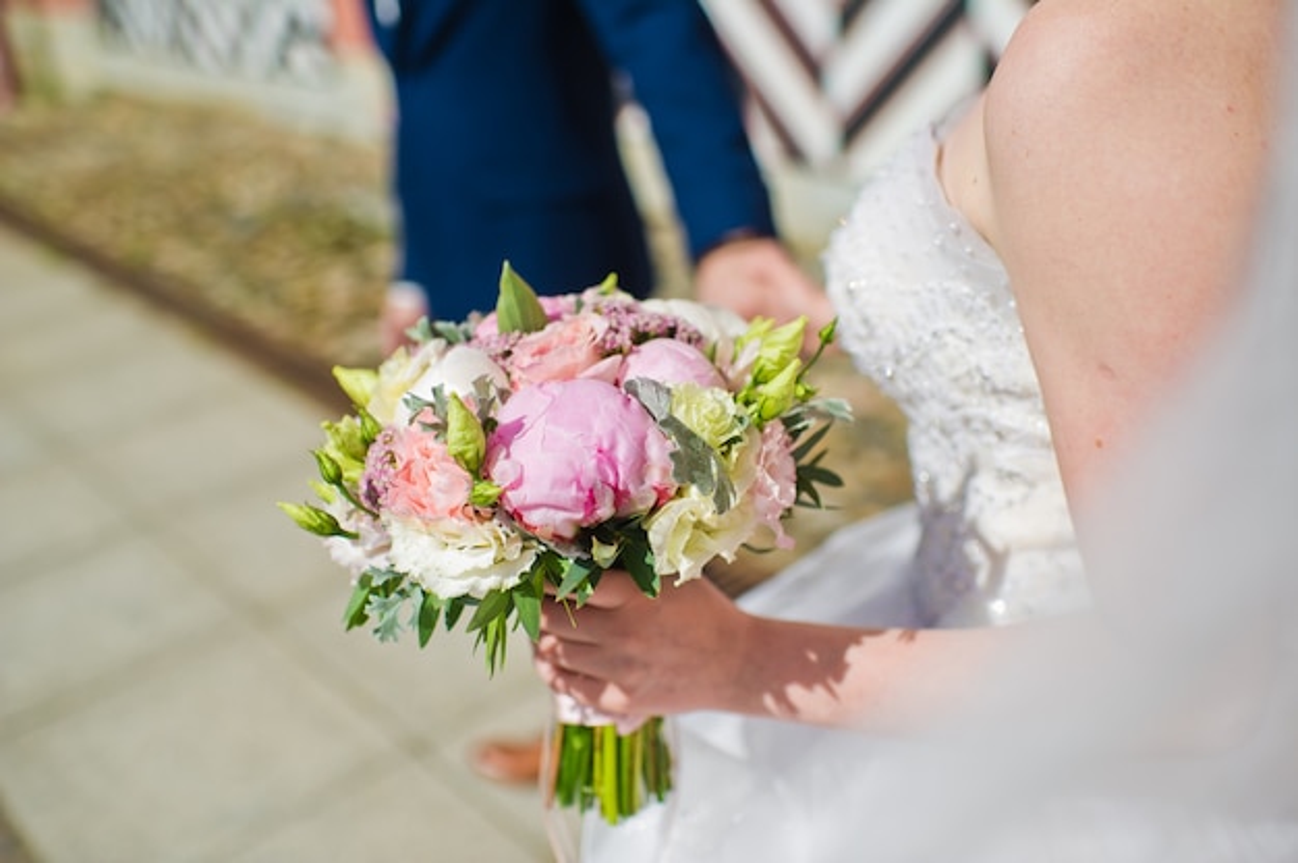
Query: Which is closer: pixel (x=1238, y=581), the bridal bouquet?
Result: pixel (x=1238, y=581)
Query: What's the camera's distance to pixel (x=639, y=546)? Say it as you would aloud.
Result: thirty-eight inches
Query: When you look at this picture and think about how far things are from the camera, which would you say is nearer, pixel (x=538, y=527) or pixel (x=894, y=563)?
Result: pixel (x=538, y=527)
